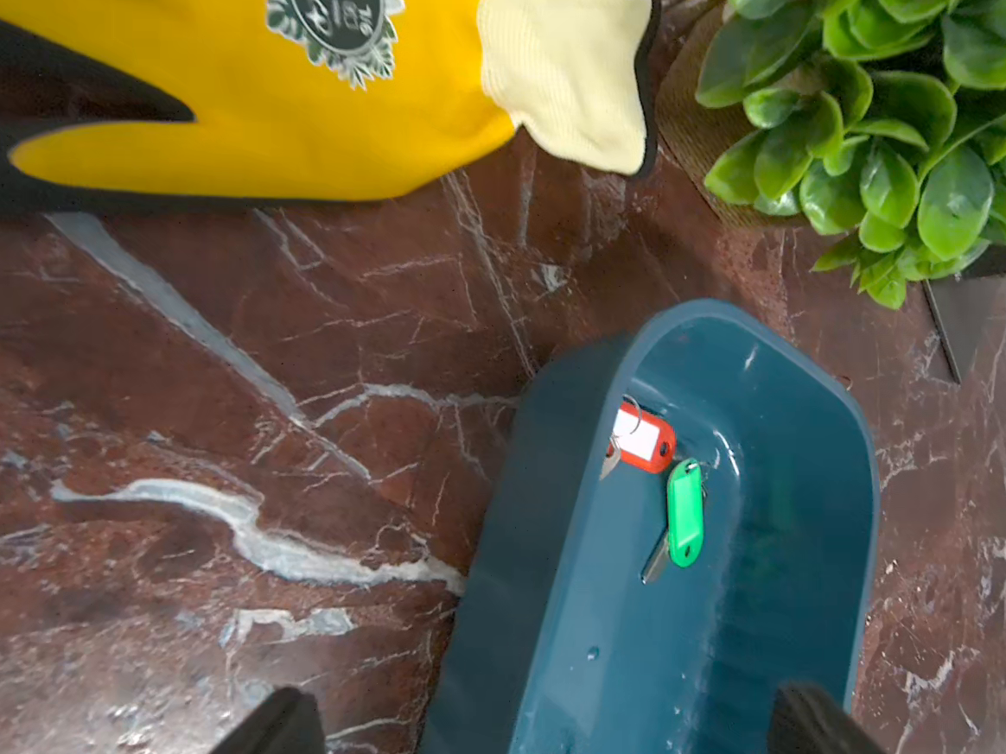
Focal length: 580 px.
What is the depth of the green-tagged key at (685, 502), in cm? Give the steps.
True size ≈ 4.8 cm
Endpoints: (685, 459), (685, 567)
Size in the image = 567 − 459 = 108 px
Depth = focal length × true size / size in the image = 580 × 4.8 / 108 = 25.8 cm
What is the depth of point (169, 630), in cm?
15.4
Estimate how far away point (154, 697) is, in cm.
15.2
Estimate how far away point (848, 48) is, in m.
0.149
